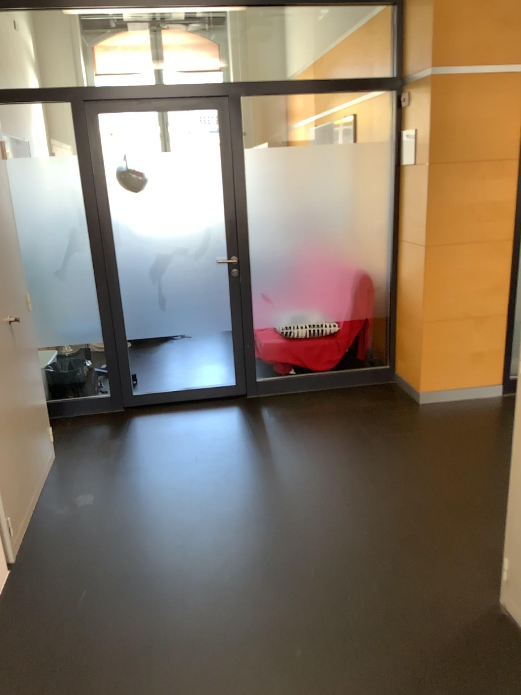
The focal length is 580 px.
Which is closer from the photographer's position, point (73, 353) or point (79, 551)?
point (79, 551)

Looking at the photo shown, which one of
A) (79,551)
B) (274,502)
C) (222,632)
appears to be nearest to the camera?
(222,632)

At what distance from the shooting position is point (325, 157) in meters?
3.90

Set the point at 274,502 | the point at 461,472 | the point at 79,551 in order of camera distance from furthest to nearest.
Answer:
the point at 461,472
the point at 274,502
the point at 79,551

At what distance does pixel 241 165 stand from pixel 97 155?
923mm

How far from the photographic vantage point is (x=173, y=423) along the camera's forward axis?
3838 mm

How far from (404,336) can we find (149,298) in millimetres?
1825

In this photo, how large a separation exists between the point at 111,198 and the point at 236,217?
2.71ft

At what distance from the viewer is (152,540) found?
261 centimetres

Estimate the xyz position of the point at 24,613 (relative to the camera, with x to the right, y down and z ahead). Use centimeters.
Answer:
(-90, 104, 220)

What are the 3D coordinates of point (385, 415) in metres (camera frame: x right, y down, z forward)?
(0.84, 0.50, 3.84)

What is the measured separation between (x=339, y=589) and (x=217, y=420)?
69.1 inches

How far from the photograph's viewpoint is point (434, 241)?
363cm

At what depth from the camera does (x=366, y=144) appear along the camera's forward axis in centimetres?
399

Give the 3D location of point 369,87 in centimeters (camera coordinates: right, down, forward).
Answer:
(67, -154, 350)

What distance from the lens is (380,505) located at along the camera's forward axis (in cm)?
279

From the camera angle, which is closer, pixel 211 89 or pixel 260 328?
pixel 211 89

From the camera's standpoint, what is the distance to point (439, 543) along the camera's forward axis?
2.49 m

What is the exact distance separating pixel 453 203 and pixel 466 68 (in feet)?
2.54

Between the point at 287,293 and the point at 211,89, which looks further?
the point at 287,293

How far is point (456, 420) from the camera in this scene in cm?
370

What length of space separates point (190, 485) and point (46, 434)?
813 millimetres

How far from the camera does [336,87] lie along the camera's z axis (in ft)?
10.9
